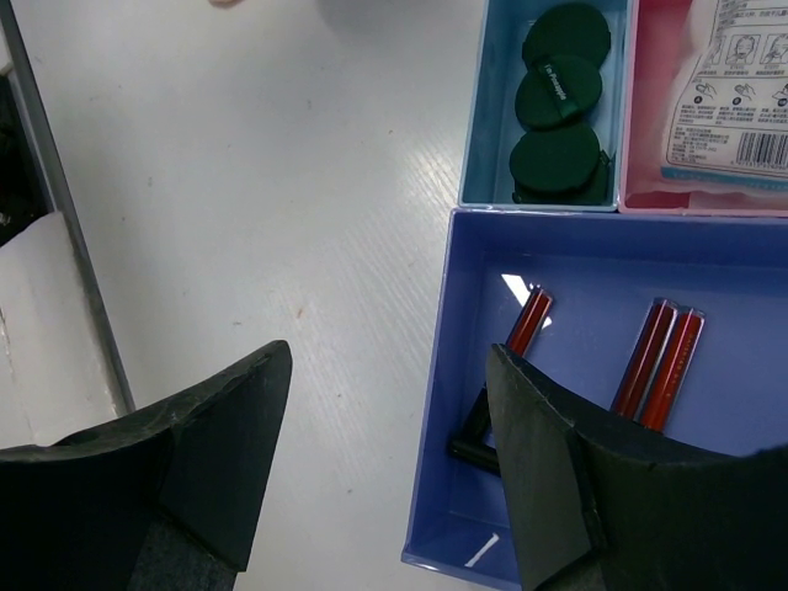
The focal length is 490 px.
(1) Determine the vector, in centimeters, from the camera's origin to the dark green disc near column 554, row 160, with components along x right, y up, z forward.
Solution: 8.7, 7.7, 28.1
